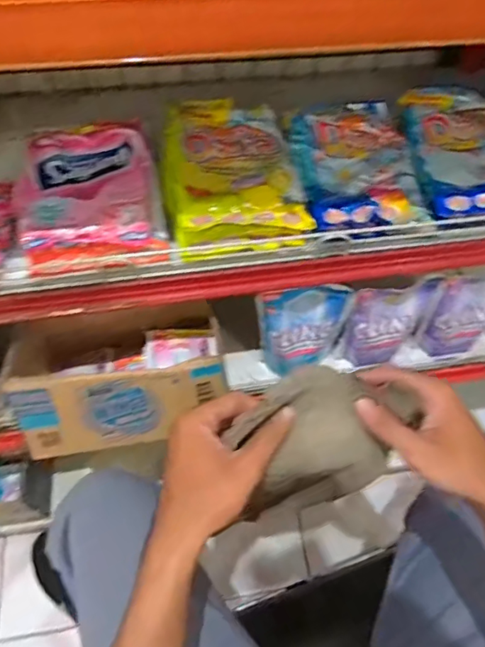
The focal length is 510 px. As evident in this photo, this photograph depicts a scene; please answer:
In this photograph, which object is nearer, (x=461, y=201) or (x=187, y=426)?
(x=187, y=426)

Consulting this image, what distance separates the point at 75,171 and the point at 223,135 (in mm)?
181

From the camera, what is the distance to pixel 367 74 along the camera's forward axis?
0.77 meters

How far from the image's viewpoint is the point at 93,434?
2.103ft

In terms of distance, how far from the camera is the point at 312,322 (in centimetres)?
69.5

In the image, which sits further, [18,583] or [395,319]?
[18,583]

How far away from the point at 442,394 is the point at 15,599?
0.97m

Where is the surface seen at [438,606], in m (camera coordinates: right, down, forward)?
(0.210, 0.303, 0.545)

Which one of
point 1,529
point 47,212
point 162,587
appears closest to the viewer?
point 162,587

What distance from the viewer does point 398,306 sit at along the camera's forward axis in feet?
2.25

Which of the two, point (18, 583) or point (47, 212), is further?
point (18, 583)

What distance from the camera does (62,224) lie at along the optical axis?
54.9 centimetres

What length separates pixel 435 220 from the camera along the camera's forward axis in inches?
23.05

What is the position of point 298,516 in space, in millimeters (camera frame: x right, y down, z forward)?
(117, 398, 1061)

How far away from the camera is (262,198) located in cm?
56.0

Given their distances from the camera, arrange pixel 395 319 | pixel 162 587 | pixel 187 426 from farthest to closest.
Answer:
pixel 395 319 → pixel 187 426 → pixel 162 587

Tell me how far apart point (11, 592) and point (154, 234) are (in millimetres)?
836

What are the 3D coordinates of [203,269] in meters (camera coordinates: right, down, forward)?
(-0.043, -0.062, 0.583)

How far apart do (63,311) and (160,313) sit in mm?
195

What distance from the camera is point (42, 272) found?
0.55 m

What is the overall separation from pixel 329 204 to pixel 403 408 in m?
0.25

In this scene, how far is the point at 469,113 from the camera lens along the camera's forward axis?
651 millimetres

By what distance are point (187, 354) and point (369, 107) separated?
1.357 ft
